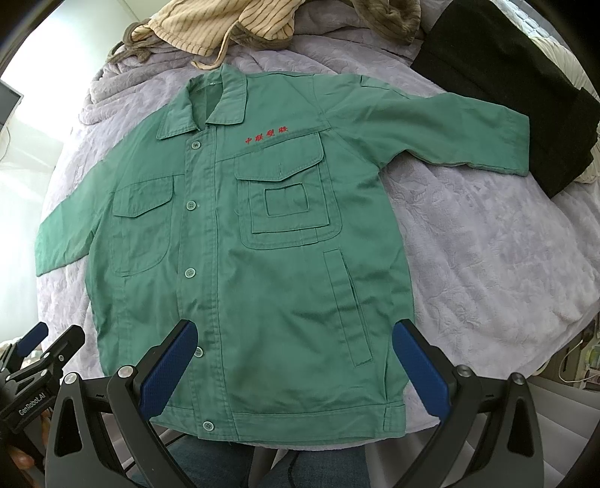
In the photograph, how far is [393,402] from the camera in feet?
0.710

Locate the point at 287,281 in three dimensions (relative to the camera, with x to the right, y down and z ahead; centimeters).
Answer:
(-1.0, 3.2, 28.0)

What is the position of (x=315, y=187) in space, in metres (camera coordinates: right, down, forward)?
(0.027, -0.091, 0.300)

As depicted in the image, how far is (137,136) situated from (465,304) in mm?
641

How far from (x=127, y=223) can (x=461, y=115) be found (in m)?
0.636

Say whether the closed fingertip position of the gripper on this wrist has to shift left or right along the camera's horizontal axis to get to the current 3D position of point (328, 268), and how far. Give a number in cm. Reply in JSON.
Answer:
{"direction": "right", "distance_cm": 3.8}

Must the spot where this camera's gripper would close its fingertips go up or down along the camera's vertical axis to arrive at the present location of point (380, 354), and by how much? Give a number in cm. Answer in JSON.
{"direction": "down", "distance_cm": 8.0}

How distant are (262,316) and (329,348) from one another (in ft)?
0.292

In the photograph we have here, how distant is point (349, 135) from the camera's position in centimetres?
29.0

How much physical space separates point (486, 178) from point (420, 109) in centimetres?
16.3

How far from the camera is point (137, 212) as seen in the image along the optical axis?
32.5 centimetres

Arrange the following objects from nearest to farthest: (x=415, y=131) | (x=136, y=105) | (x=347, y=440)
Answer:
1. (x=347, y=440)
2. (x=415, y=131)
3. (x=136, y=105)

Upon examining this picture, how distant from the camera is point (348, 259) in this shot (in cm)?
27.3

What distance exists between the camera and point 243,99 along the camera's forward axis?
34.3cm

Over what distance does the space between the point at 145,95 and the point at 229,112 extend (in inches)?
12.78

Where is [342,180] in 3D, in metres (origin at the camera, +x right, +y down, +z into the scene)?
(0.062, -0.098, 0.290)

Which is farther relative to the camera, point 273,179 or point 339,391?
point 273,179

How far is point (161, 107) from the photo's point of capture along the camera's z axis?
13.88 inches

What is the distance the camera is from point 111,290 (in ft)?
0.998

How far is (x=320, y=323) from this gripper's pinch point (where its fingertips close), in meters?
0.145

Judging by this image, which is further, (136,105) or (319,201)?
(136,105)

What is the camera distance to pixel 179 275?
293 millimetres

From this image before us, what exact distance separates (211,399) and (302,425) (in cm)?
12.3

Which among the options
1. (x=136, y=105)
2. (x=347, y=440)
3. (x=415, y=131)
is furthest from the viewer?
(x=136, y=105)

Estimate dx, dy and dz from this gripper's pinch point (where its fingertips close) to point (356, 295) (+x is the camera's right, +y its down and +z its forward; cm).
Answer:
(7.0, 1.1, 13.6)

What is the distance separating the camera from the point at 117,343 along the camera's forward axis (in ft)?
0.954
